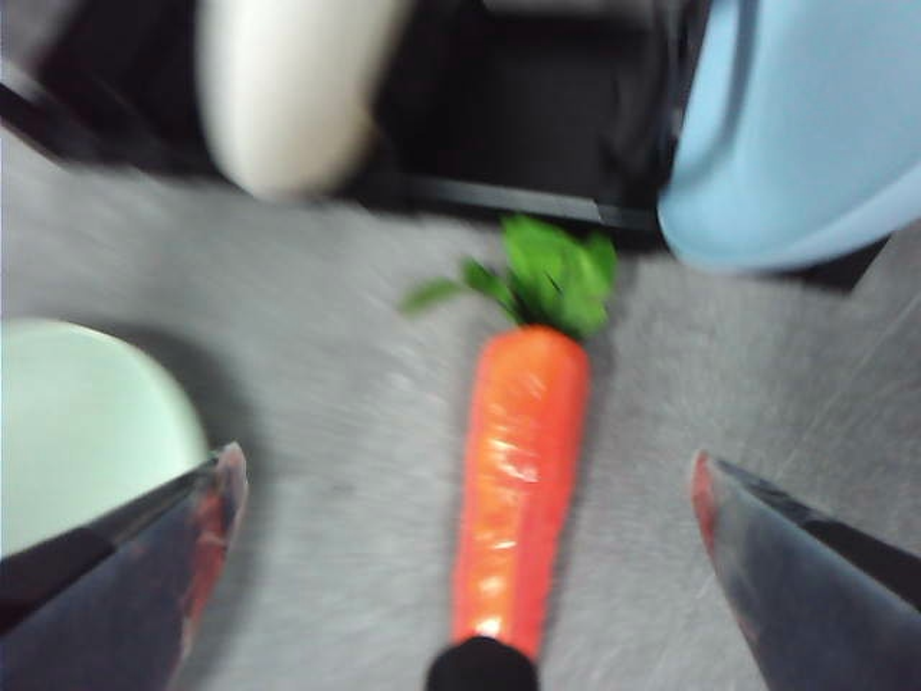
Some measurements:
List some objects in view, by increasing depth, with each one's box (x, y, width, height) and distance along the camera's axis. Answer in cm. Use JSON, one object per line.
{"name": "white oblong object", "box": [197, 0, 213, 199], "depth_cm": 18.2}
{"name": "light blue cup", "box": [659, 0, 262, 271], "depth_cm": 18.6}
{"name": "orange toy carrot", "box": [404, 216, 212, 443], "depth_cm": 21.7}
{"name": "white oblong object", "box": [0, 321, 207, 235], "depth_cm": 29.1}

